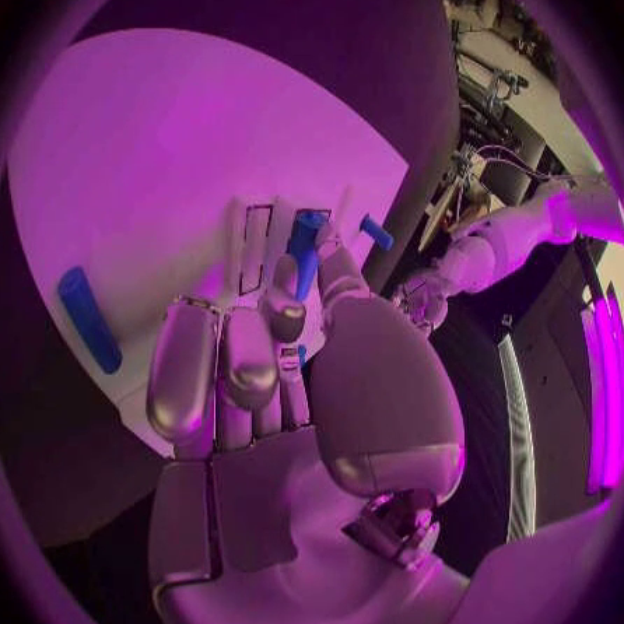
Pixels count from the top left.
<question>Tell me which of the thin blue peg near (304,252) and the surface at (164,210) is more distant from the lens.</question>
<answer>the thin blue peg near (304,252)</answer>
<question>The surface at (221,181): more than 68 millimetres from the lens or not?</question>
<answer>yep</answer>
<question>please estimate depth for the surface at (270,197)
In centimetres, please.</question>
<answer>11.7 centimetres</answer>
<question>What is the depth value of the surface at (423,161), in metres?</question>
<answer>0.286 metres</answer>
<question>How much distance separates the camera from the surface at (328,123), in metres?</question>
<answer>0.111 metres</answer>
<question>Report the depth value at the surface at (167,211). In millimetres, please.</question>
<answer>72 millimetres</answer>
